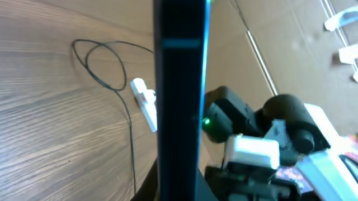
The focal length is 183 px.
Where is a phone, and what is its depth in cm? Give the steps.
Location: (179, 83)
Edges: (156, 100), (203, 100)
Apparent span = 203 − 156 = 47 px
Real span ≈ 1.3 cm
Depth = focal length × real span / apparent span = 183 × 1.3 / 47 = 5.1 cm
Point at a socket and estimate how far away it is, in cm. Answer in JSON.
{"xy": [144, 101], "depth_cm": 64.3}
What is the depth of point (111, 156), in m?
0.480
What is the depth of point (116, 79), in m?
0.617
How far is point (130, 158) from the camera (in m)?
0.534
